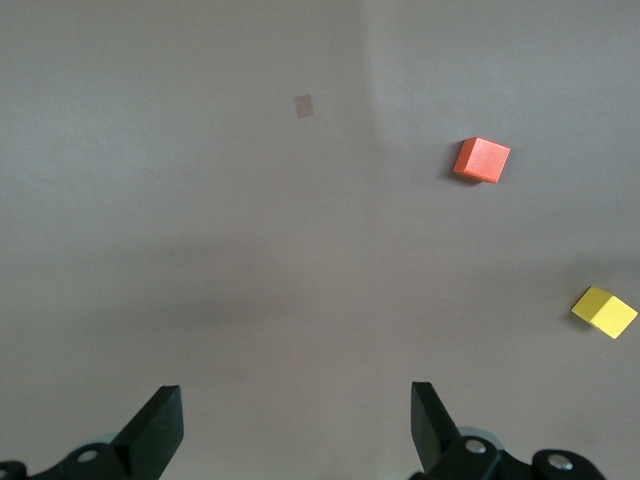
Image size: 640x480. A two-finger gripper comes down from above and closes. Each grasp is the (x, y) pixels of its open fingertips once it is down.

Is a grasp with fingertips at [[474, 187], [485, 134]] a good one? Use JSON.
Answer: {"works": true}

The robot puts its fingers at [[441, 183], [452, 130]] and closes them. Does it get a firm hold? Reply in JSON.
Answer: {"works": false, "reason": "slips"}

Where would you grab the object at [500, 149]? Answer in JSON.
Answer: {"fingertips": [[461, 183], [490, 137]]}

